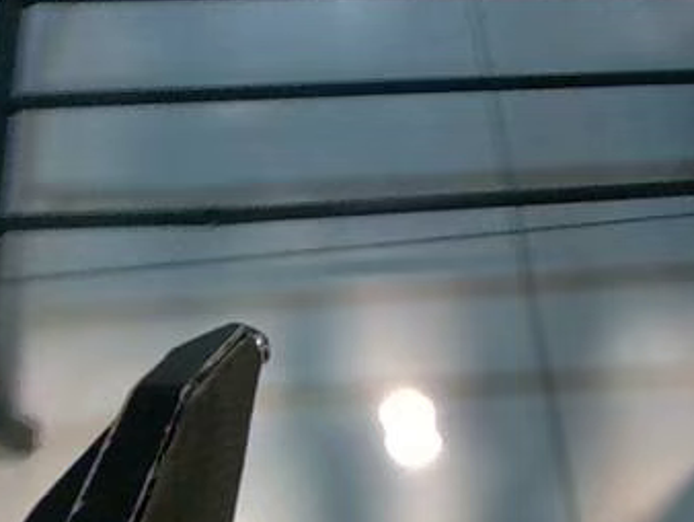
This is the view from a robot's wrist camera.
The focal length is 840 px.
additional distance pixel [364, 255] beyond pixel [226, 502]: 27 in.
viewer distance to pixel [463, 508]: 28 in.
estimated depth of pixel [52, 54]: 33 in.
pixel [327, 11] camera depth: 34 in.
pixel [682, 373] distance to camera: 29 in.
